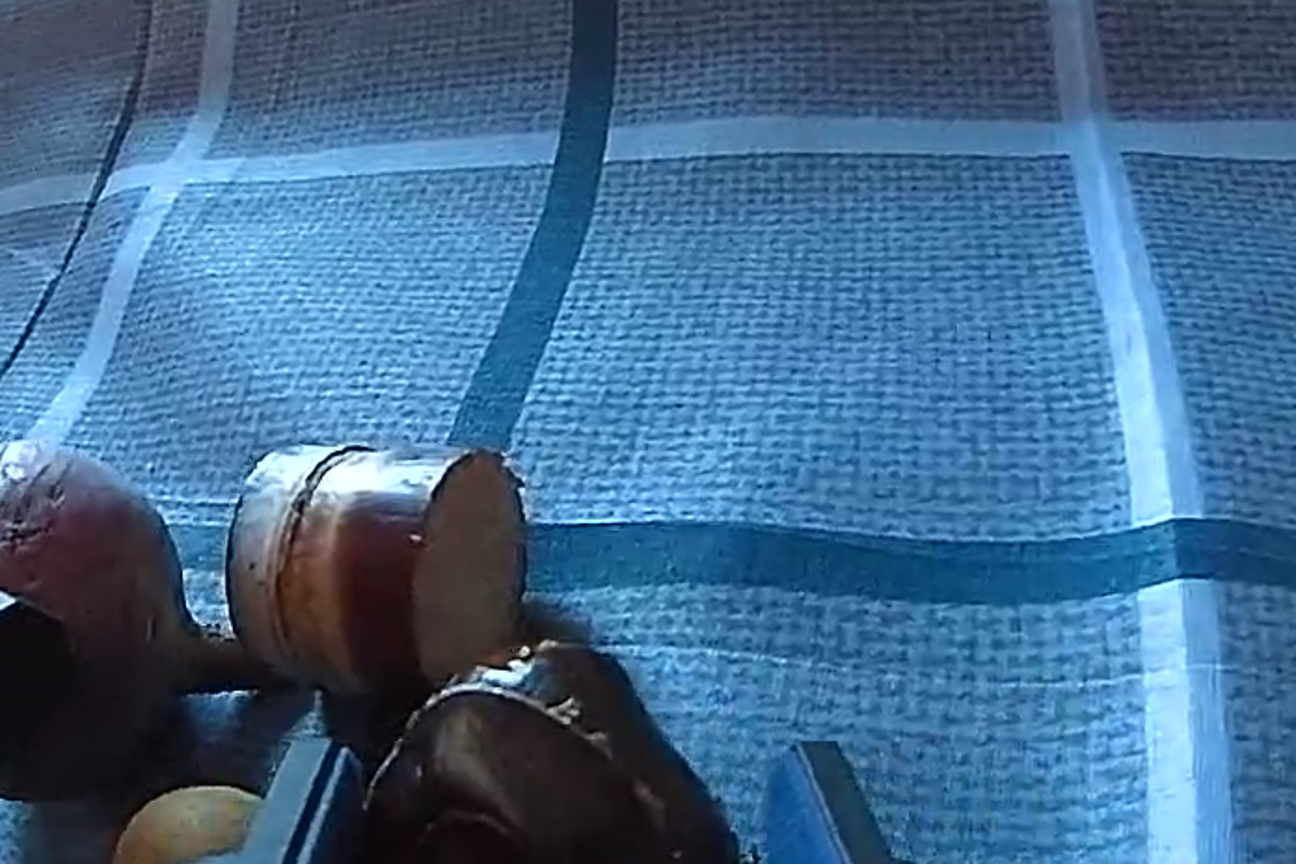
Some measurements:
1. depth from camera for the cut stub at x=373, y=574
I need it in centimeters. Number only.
14
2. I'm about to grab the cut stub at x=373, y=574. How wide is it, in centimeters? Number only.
4
